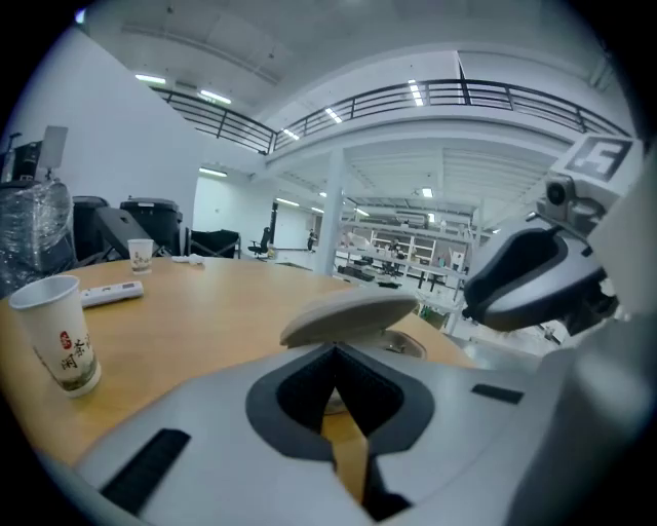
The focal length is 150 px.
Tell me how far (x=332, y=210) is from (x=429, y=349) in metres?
2.287

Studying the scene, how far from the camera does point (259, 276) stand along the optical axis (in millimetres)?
444

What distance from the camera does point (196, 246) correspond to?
43.12 inches

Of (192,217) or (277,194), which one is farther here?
(277,194)

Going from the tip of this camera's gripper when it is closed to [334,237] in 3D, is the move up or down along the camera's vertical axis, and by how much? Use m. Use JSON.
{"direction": "up", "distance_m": 0.448}

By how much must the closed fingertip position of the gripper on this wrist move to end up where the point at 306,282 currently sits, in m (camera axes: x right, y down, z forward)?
(-0.083, 0.005, 0.366)

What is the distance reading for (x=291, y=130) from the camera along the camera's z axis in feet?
10.333

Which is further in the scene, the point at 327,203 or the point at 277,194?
the point at 277,194

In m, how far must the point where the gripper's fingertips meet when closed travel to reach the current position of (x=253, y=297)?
0.253

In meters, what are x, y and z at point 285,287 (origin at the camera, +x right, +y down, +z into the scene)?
(-0.117, 0.063, 0.397)

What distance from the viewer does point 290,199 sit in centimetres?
497.3

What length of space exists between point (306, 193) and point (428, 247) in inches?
195.40

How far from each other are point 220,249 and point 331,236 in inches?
59.37

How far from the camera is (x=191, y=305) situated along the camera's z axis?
0.209m

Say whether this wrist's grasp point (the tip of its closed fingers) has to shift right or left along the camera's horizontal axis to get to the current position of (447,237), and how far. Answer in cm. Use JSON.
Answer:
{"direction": "right", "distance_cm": 134.7}

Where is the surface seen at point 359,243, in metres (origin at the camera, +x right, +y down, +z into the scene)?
(0.479, -0.314, 2.494)

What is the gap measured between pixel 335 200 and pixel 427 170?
6.584 ft

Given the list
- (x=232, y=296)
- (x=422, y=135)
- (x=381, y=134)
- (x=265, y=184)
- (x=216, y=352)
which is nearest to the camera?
(x=216, y=352)

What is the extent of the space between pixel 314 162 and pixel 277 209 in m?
2.705

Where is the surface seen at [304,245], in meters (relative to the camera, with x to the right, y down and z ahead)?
(-0.954, -0.666, 5.594)

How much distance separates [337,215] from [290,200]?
330.1cm

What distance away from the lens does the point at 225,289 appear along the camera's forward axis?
1.013ft

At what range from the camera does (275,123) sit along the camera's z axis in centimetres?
400.0

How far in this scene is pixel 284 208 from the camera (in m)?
5.139

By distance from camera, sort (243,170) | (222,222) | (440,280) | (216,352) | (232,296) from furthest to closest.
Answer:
(440,280)
(222,222)
(243,170)
(232,296)
(216,352)

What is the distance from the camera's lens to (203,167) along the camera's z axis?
9.395ft
